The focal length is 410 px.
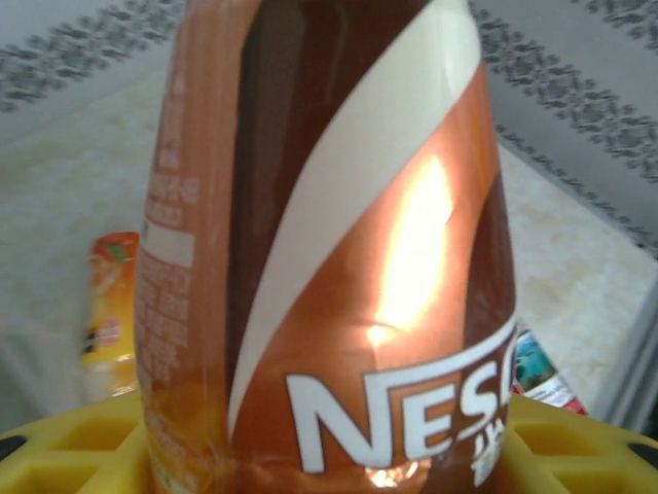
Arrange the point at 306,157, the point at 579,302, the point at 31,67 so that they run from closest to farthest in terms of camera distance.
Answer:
the point at 306,157 → the point at 31,67 → the point at 579,302

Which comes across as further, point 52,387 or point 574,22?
point 574,22

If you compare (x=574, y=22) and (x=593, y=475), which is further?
(x=574, y=22)

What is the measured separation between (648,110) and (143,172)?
2.127ft

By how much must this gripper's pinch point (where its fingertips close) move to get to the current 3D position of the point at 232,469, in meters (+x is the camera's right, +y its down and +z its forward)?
(-0.013, -0.004, -0.038)

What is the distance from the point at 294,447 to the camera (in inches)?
2.13

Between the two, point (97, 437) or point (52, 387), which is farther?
point (52, 387)

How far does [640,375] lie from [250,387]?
0.584 m

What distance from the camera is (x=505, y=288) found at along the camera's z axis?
6.1 centimetres

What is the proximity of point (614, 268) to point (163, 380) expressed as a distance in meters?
0.632

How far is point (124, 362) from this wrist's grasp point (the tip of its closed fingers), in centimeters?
30.6

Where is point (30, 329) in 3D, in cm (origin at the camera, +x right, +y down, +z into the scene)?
(-28.7, 7.8, 39.4)

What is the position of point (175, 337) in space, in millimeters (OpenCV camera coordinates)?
(-22, 13, 60)

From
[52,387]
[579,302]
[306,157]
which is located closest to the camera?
[306,157]

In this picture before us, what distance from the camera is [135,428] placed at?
0.225ft

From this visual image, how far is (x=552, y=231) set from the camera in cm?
55.0

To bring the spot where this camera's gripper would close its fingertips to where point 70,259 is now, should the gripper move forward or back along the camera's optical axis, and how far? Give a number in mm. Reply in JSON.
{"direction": "forward", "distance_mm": 338}

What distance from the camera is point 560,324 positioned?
0.486 m

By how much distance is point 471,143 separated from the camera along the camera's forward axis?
0.057 meters

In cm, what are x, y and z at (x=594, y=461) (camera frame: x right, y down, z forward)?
(4.0, 3.1, 5.9)

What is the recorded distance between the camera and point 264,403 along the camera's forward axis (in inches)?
2.14

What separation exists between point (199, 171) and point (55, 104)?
0.562m

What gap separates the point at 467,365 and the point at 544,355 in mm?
406

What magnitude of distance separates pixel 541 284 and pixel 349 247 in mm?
532

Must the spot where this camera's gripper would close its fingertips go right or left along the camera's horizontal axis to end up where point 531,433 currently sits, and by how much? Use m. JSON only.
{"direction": "right", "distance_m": 0.036}

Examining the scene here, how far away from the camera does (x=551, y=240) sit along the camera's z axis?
542mm

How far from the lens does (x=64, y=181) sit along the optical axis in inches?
18.57
